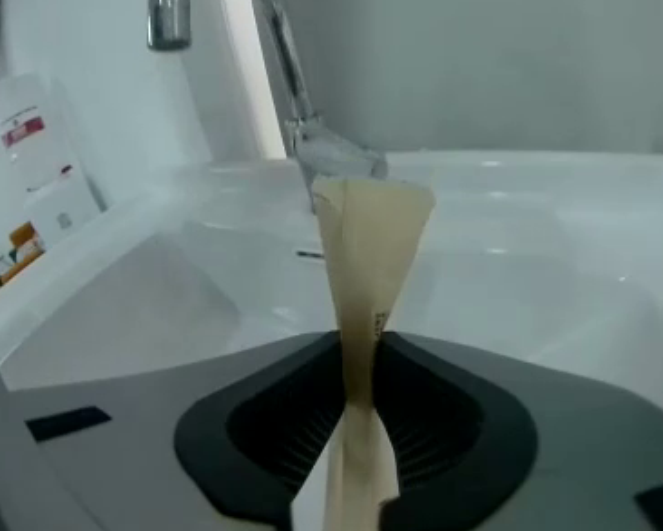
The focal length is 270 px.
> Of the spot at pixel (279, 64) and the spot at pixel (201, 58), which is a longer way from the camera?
The spot at pixel (201, 58)
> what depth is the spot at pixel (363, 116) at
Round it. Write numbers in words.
Forty-one centimetres
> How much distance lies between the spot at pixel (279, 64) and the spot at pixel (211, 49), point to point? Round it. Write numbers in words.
Twenty-seven centimetres
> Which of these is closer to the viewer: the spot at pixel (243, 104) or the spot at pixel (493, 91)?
The spot at pixel (493, 91)
